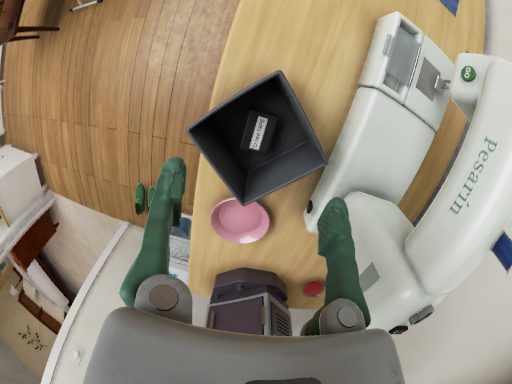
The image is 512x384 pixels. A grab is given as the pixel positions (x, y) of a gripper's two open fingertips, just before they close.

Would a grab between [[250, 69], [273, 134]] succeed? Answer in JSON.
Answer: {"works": true}

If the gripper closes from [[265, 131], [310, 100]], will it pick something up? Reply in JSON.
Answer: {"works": true}

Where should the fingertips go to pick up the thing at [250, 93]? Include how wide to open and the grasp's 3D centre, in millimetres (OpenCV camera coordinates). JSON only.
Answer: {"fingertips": [[223, 93], [250, 140]], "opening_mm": 71, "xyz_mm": [-24, -94, 232]}

